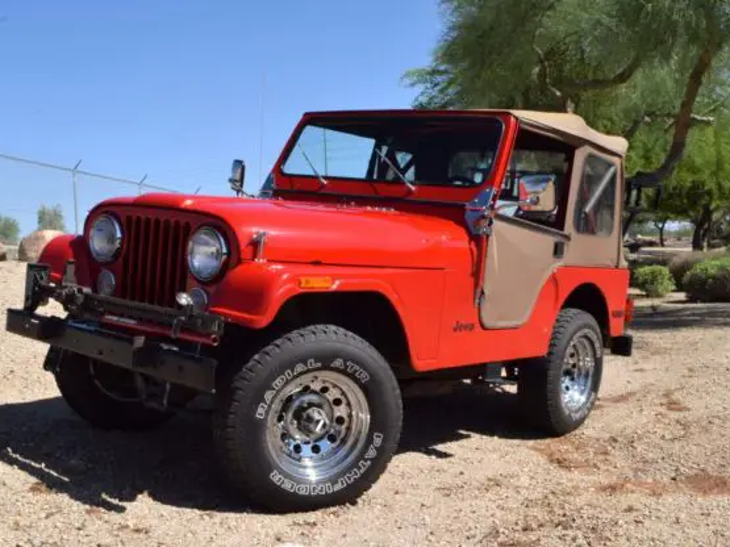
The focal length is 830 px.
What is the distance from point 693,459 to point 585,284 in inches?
57.2

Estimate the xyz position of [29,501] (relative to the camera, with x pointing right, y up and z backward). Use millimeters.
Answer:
(-1531, -1042, -3763)

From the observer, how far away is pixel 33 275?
444 cm

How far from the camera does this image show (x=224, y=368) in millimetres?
3866

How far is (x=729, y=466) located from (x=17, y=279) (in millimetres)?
8456

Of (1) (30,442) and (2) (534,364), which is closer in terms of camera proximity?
(1) (30,442)

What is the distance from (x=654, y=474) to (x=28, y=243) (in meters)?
11.6

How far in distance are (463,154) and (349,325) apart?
143cm

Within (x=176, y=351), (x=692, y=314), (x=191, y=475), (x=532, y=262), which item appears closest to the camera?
(x=176, y=351)

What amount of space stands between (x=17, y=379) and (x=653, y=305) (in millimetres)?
11744

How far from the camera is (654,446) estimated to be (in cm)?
542

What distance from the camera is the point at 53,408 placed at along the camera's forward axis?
5.47m

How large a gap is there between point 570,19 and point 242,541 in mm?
11247

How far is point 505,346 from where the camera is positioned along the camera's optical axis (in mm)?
4988

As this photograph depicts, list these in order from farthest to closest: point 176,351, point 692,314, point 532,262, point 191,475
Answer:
point 692,314 → point 532,262 → point 191,475 → point 176,351

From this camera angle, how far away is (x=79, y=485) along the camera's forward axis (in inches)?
158

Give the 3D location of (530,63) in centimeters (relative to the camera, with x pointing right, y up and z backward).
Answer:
(271, 343, -1365)

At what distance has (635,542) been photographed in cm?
366

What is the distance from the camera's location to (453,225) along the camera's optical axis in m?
4.68

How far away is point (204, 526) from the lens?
3621mm

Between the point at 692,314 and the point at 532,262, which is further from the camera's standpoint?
the point at 692,314

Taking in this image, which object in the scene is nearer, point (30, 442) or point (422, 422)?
point (30, 442)

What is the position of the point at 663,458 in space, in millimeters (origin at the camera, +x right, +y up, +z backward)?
(1840, -1139, -5166)
